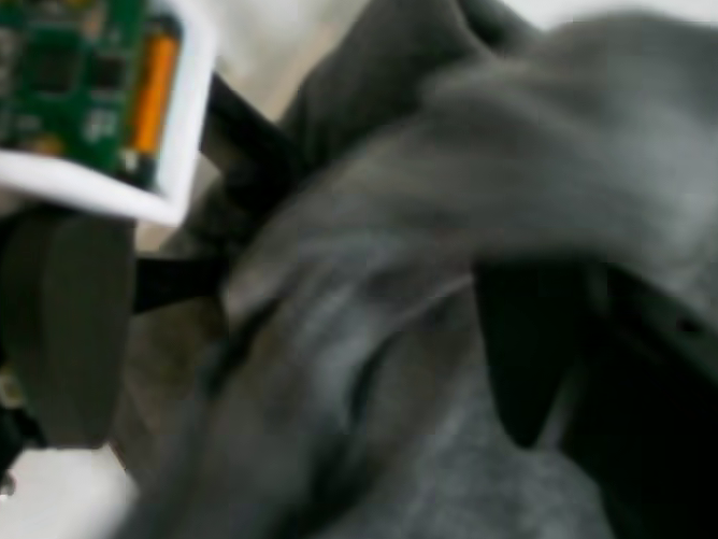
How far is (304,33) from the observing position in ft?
0.678

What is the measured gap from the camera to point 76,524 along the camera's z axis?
21.4cm

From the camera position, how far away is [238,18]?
21.1 cm

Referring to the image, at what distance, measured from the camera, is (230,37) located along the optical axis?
0.212m

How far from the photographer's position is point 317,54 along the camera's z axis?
0.206 m

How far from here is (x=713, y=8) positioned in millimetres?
185

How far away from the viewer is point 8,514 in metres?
0.220
